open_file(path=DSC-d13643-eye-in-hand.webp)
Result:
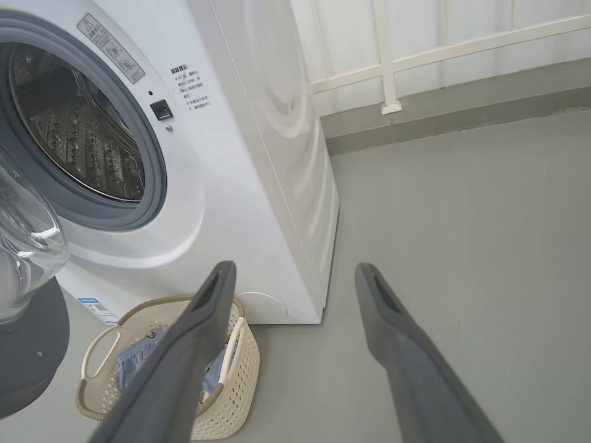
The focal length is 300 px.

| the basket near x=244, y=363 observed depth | 0.471 m. |
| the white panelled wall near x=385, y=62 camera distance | 1.001 m. |
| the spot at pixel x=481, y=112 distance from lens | 0.941 m. |
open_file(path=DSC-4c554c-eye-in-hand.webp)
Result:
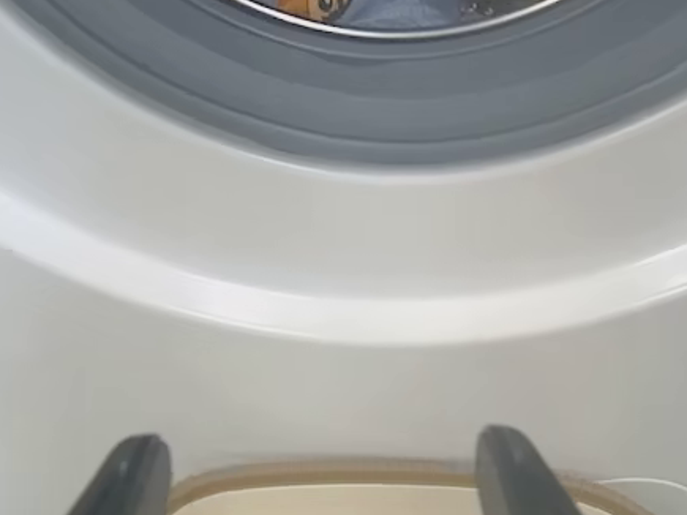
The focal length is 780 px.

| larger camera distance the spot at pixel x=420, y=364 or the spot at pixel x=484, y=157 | The spot at pixel x=420, y=364. |
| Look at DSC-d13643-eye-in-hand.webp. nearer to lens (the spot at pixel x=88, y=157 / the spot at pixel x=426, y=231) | The spot at pixel x=88, y=157. |
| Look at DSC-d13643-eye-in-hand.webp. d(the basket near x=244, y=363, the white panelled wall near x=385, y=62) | 0.987 m. |
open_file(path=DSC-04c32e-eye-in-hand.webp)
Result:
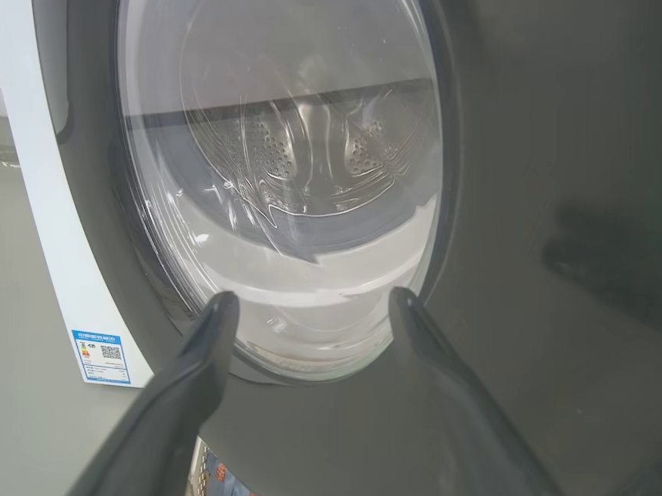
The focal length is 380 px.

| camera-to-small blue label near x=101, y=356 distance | 0.532 m. |
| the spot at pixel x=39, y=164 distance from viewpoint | 0.375 m. |
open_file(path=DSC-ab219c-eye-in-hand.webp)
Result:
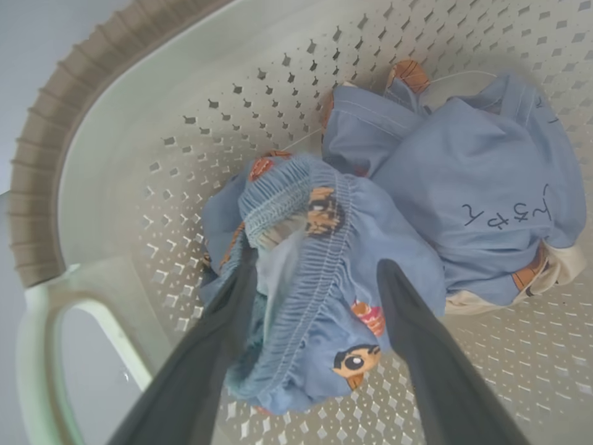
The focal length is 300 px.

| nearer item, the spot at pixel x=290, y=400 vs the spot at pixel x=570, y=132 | The spot at pixel x=290, y=400. |
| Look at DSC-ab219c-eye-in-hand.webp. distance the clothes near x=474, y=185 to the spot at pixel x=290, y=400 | 0.133 m. |
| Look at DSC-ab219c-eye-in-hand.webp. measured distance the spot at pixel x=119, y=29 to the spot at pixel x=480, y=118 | 0.163 m. |
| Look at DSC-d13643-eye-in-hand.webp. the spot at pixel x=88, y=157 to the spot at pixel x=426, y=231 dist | 0.730 m. |
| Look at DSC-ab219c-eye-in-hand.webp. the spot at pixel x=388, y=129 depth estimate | 0.168 m. |
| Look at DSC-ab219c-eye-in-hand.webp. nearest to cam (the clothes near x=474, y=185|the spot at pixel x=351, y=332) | The spot at pixel x=351, y=332. |
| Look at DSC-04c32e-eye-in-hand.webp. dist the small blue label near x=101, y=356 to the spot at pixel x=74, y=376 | 0.111 m. |
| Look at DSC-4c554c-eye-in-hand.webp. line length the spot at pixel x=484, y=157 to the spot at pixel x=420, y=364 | 0.101 m. |
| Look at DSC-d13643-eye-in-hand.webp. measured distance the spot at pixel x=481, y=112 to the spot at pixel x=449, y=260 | 0.589 m. |
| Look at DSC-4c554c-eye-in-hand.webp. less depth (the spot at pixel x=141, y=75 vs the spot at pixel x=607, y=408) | The spot at pixel x=141, y=75. |
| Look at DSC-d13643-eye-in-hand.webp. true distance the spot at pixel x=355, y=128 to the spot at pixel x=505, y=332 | 0.775 m. |
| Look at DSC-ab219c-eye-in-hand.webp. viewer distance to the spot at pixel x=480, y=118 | 0.154 m. |
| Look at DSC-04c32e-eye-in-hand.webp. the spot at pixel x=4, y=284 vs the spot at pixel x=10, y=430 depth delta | 0.213 m. |
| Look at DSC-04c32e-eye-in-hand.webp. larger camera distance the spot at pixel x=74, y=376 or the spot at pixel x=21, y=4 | The spot at pixel x=74, y=376. |
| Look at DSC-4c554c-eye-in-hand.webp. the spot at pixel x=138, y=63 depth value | 0.254 m. |
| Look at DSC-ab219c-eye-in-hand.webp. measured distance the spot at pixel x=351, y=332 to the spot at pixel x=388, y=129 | 0.111 m. |
